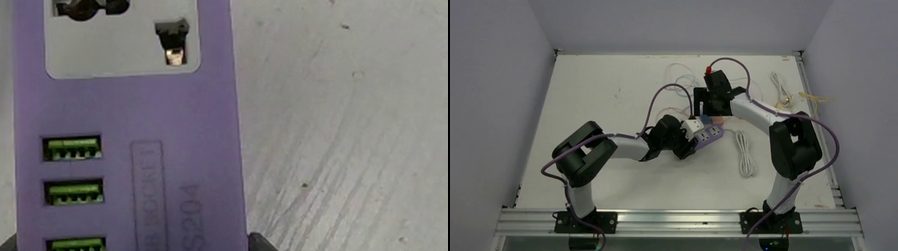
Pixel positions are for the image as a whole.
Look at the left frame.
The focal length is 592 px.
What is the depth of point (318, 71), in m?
0.16
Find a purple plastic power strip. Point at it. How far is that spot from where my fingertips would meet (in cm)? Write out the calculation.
Where the fingertips would meet: at (143, 243), depth ≈ 14.8 cm
Purple plastic power strip: at (130, 82), depth ≈ 12.6 cm
Forward = object depth - fingertip depth = 12.6 - 14.8 = -2.2 cm
Right of the fingertips ≈ -0.2 cm
Down from the fingertips ≈ -3.8 cm
Distance = sqrt(forward^2 + right^2 + down^2) = sqrt((-2.2)^2 + (-0.2)^2 + (-3.8)^2) = 4.4 cm
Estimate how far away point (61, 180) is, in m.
0.12
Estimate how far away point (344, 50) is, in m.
0.16
